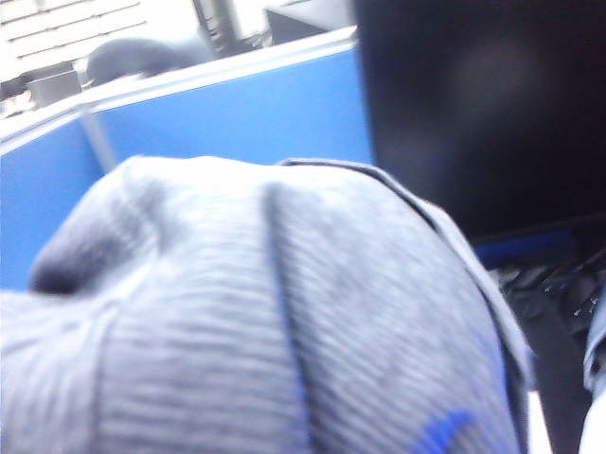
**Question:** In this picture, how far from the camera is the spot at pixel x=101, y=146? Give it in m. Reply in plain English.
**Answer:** Approximately 0.591 meters.

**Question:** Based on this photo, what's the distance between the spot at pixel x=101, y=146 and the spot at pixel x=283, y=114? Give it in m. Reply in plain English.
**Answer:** About 0.253 meters apart.

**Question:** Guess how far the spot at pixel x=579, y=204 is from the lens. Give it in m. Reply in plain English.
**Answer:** The spot at pixel x=579, y=204 sits about 0.496 meters away.

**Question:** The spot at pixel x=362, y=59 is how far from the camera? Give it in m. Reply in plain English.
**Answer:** Maybe 0.417 meters.

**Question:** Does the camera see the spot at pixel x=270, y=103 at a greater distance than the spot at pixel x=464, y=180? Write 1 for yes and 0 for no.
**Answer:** 1

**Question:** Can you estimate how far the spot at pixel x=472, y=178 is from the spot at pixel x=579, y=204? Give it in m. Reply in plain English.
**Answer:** It comes to 0.137 meters.

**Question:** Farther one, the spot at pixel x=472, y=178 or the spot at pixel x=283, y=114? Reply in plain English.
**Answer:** Farther: the spot at pixel x=283, y=114

